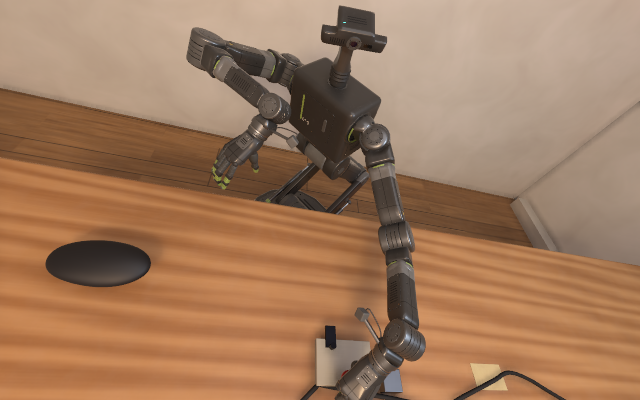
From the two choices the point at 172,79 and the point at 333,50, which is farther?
the point at 172,79

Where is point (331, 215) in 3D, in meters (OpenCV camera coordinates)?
(0.044, 0.060, 1.101)

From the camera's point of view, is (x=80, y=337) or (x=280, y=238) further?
(x=280, y=238)

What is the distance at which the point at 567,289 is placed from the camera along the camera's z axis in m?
1.23

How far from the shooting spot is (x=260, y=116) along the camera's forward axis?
0.74 m

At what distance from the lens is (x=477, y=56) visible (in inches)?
71.74

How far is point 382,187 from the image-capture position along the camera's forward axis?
0.88 metres

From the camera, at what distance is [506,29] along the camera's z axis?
1702mm

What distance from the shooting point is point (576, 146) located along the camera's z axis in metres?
2.41

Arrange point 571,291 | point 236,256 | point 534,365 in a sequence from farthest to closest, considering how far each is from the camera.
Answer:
point 571,291 > point 534,365 > point 236,256

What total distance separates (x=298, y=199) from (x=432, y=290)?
864 millimetres

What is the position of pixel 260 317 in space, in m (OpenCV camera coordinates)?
(-0.166, 0.328, 0.796)

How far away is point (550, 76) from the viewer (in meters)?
1.93

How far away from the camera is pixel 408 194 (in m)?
2.49

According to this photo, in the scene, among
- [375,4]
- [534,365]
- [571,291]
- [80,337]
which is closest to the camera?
[80,337]

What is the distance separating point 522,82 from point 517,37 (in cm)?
34.6

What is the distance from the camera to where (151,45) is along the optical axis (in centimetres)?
174.2

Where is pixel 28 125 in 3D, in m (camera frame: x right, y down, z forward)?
(-1.860, -0.475, 1.820)

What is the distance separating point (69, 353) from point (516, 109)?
8.896 ft

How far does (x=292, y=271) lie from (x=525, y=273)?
1015mm

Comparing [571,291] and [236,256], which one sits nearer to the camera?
[236,256]

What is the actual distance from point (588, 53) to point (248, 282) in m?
2.46

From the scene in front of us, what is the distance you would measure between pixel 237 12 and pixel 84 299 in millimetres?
1595
